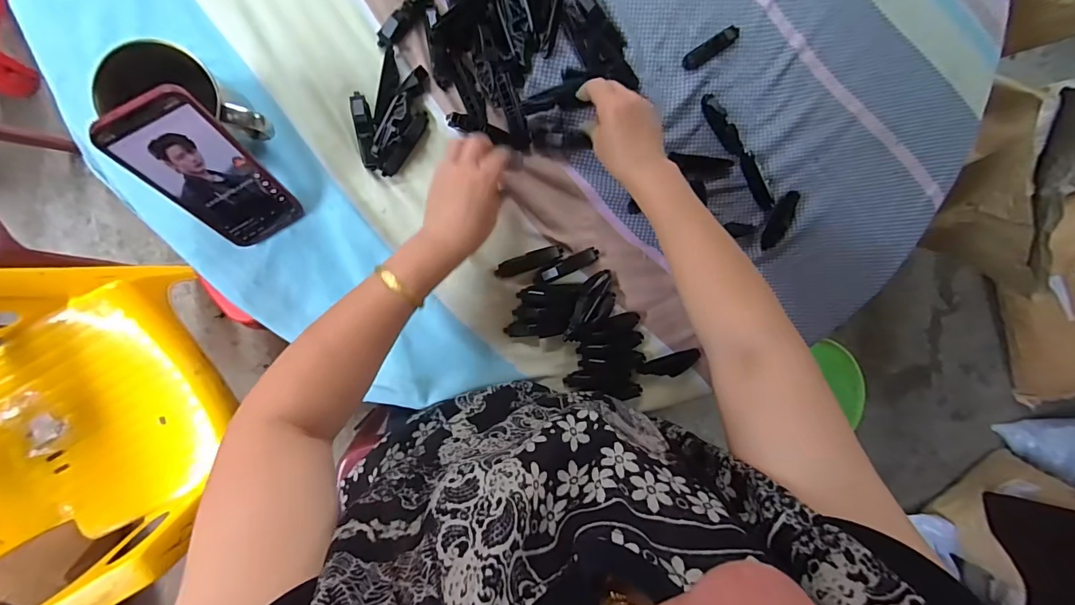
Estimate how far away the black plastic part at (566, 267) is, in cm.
52.1
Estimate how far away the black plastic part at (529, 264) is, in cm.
51.8
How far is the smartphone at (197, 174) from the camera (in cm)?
40.7
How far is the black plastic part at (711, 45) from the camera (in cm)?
53.4
